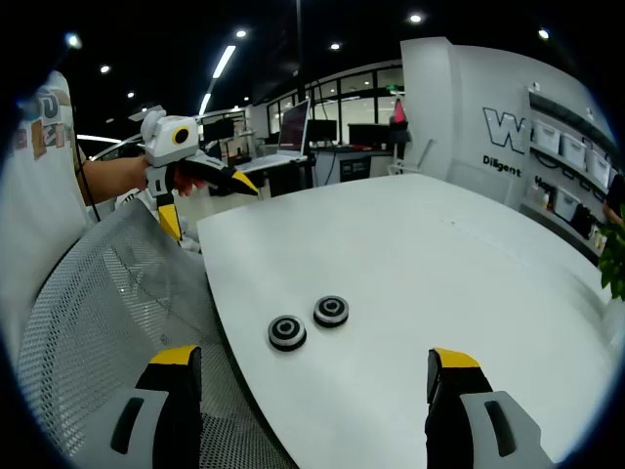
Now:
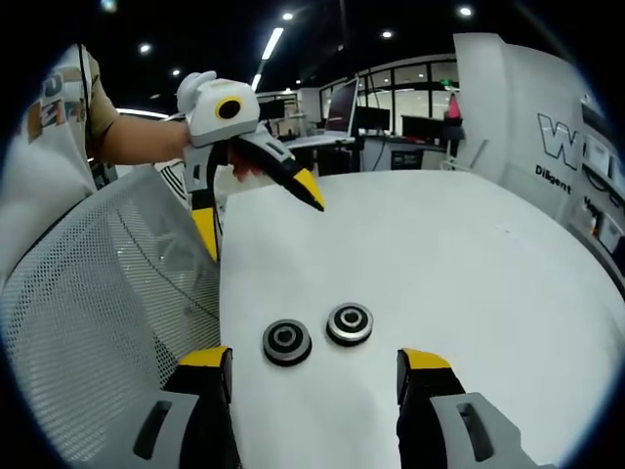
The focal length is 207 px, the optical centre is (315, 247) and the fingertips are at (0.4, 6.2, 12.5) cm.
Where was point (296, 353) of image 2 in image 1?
[296, 338]
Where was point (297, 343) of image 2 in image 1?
[295, 331]
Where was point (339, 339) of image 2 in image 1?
[325, 323]
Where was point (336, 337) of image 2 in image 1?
[323, 322]
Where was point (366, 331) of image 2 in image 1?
[345, 314]
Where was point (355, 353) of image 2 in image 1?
[340, 332]
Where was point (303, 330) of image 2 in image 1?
[298, 321]
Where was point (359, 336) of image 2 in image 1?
[340, 319]
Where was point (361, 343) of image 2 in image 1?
[342, 323]
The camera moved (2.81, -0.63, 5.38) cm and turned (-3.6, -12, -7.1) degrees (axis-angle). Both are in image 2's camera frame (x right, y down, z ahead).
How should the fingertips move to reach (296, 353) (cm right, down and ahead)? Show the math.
In image 1: (296, 338)
Lens distortion: small
With the camera's turn undone = (296, 338) rotated by (3.6, 12, 7.1) degrees = (329, 322)
Shift in x = 329 - 296 = 33 px
Pixels from centre = 329 - 315 = 14 px
Depth = (focal length × move right - pixels from centre × move ahead) / shift = (207 × 2.81 - 14 × 5.38) / 33 = (581.67 - 75.32) / 33 = 506.35 / 33 = 15.3 cm
Right of the camera ≈ -1.5 cm
Down from the camera ≈ 8.6 cm
From the fingertips = (right, down, depth) - fingertips = (-1.5, 8.6, 15.3) - (0.4, 6.2, 12.5) = (-1.9, 2.4, 2.8) cm
Between the fingers? no
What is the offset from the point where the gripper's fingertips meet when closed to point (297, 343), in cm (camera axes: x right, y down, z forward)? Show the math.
In image 1: (295, 331)
Lens distortion: small
With the camera's turn undone = (295, 331) rotated by (3.6, 12, 7.1) degrees = (329, 316)
Shift in x = 329 - 297 = 32 px
Pixels from centre = 329 - 315 = 14 px
Depth = (focal length × move right - pixels from centre × move ahead) / shift = (207 × 2.81 - 14 × 5.38) / 32 = (581.67 - 75.32) / 32 = 506.35 / 32 = 15.8 cm
Right of the camera ≈ -1.5 cm
Down from the camera ≈ 7.9 cm
From the fingertips = (right, down, depth) - fingertips = (-1.5, 7.9, 15.8) - (0.4, 6.2, 12.5) = (-1.9, 1.7, 3.3) cm
Between the fingers? no
